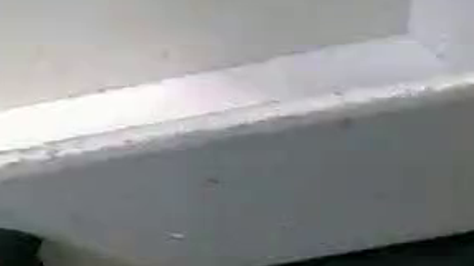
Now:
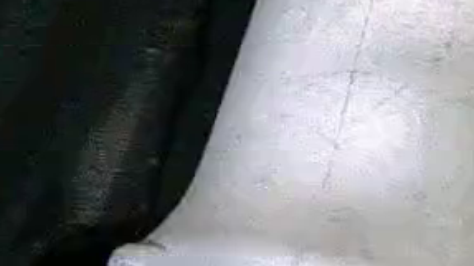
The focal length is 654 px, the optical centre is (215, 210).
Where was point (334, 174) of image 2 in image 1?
out of view
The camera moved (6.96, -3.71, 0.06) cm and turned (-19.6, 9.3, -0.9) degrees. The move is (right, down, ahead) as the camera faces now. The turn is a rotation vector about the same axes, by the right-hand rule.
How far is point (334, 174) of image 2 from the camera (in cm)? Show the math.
Match in image 1: out of view, so can't triangulate
Estimated depth ≈ 7.2 cm
